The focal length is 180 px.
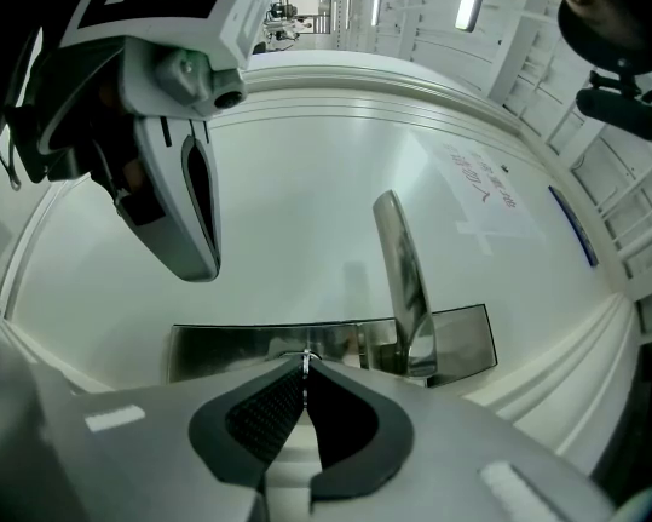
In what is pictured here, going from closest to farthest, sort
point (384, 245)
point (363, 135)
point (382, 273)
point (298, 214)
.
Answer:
point (384, 245) < point (382, 273) < point (298, 214) < point (363, 135)

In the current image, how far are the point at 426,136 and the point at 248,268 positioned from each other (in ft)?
1.51

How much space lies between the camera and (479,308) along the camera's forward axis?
0.556 feet

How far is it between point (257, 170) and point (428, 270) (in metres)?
0.27

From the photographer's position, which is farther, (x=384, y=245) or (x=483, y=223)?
(x=483, y=223)

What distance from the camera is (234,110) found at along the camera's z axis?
38.8 cm

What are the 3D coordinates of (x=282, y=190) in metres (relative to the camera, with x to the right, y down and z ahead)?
(-0.057, -0.094, 0.233)

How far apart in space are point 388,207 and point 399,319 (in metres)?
0.08

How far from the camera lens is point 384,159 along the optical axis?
0.28 m

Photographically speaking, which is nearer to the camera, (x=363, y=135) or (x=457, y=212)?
(x=457, y=212)

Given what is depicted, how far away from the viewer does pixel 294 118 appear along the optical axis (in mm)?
352

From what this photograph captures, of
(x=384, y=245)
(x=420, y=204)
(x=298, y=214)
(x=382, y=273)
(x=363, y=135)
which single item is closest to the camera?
(x=384, y=245)

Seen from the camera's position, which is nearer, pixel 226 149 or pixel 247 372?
pixel 247 372

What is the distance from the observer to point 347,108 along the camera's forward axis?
395mm

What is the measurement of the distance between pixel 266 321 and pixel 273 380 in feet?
0.27

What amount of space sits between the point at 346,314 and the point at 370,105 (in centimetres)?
55.0

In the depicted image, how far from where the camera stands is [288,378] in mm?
85

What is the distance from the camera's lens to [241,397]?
2.34 inches

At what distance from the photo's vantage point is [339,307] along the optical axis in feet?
0.54

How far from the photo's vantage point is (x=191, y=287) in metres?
0.16

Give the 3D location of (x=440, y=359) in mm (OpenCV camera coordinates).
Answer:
(108, 89, 143)

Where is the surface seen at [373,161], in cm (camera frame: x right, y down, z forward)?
(7.7, -16.1, 27.6)

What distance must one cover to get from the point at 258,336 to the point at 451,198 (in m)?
0.32
